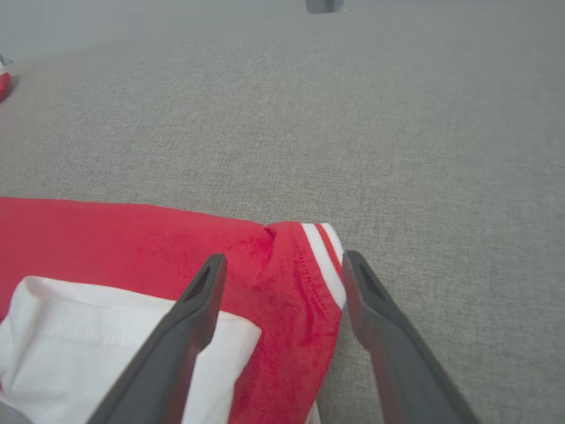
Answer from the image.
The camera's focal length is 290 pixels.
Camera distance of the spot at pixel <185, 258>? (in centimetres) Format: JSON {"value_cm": 15.6}
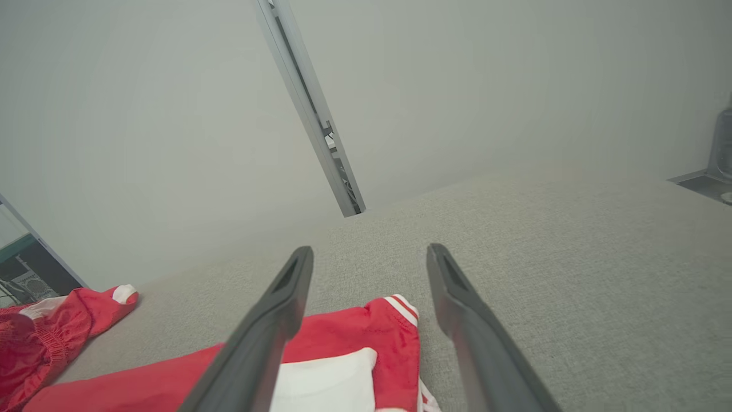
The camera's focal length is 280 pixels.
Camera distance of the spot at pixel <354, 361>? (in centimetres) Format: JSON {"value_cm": 21.1}
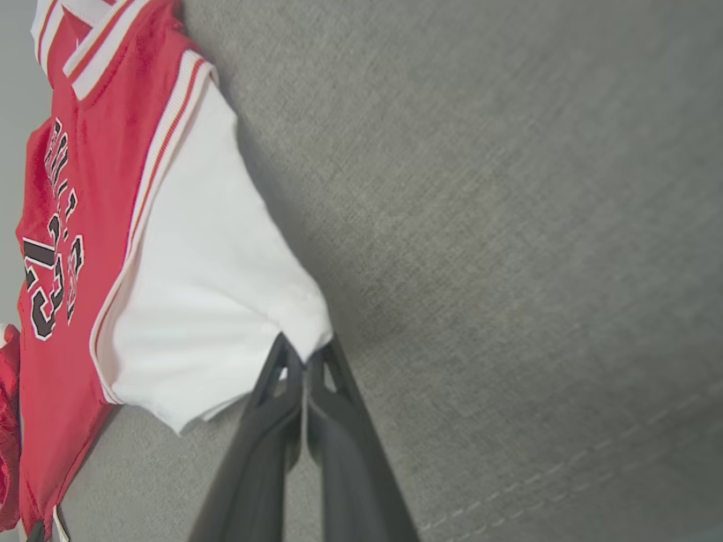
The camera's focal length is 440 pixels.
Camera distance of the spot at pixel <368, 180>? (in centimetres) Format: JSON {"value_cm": 11.3}
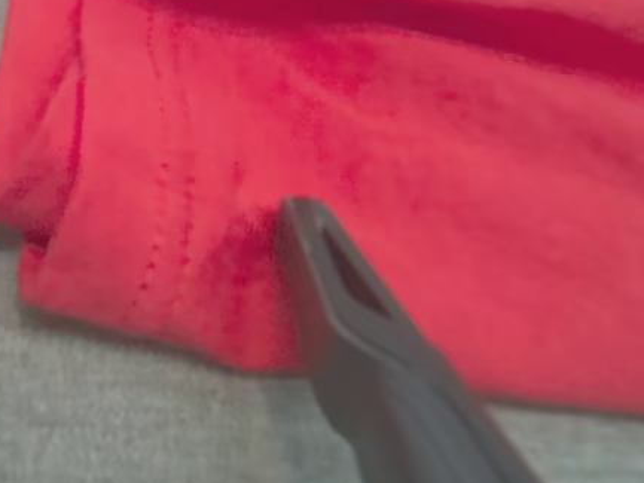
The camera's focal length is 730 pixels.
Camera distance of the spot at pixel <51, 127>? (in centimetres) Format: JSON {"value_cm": 9.5}
